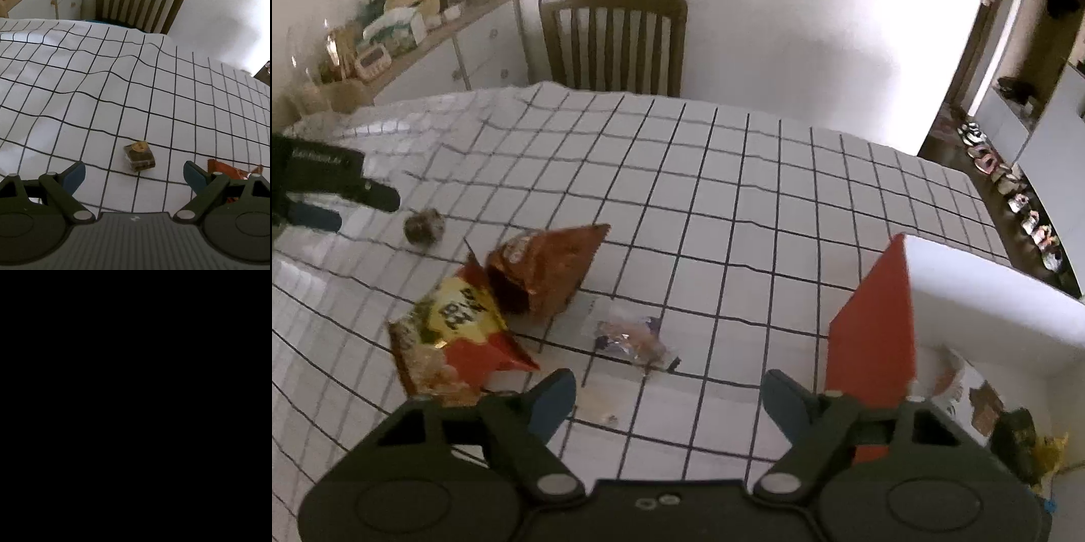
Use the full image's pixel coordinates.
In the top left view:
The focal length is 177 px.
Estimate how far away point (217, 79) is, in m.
0.330
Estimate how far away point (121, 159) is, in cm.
21.9
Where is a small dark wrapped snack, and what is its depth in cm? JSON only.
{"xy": [139, 156], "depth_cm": 19.8}
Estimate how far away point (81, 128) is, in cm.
22.4
